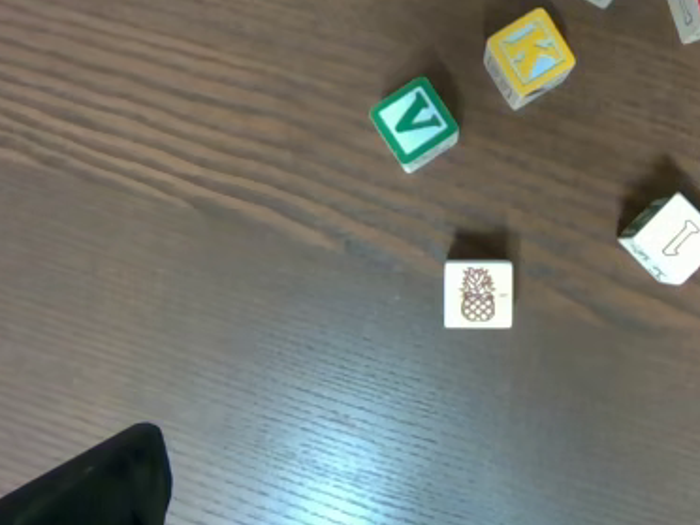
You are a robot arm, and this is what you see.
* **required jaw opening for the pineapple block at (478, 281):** 3.0 cm
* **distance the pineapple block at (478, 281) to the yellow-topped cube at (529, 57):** 10.2 cm
